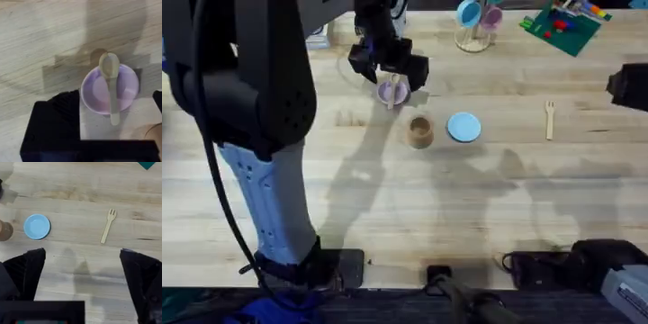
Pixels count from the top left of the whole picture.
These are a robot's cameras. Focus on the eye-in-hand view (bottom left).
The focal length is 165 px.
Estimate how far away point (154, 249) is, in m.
0.483
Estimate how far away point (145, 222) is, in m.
0.499
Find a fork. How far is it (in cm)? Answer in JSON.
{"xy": [107, 226], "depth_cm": 49.3}
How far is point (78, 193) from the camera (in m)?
0.521
